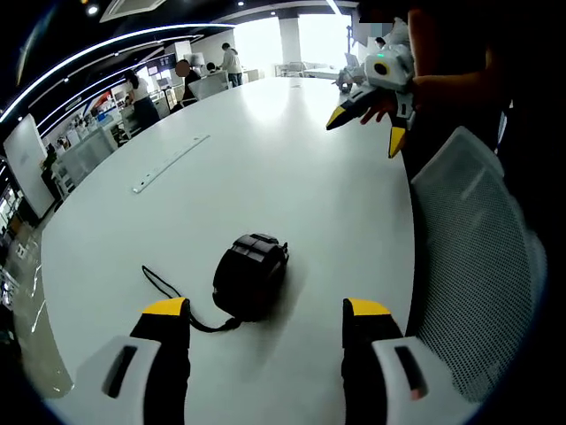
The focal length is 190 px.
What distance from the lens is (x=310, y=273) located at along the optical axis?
0.222 metres

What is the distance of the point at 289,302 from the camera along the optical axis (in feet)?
0.652

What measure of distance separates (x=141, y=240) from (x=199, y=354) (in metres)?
0.222

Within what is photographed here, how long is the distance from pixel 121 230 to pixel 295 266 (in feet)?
1.154

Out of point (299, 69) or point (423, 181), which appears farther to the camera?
point (299, 69)

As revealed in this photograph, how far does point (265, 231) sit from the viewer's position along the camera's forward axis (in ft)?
0.886

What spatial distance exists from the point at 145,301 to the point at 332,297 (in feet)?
0.833

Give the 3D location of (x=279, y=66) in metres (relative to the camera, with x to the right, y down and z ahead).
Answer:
(0.129, -4.034, 3.871)

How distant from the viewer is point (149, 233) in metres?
0.281

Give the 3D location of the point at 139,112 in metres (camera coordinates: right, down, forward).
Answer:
(-1.975, -1.507, 1.852)

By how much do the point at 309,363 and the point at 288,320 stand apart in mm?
56

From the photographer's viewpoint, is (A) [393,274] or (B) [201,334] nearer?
(B) [201,334]

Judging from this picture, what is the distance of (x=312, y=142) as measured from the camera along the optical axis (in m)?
0.447

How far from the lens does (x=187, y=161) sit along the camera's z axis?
0.435 m

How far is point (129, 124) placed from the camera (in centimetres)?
192.9

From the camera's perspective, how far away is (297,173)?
357mm

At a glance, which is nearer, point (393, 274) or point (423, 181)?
point (393, 274)
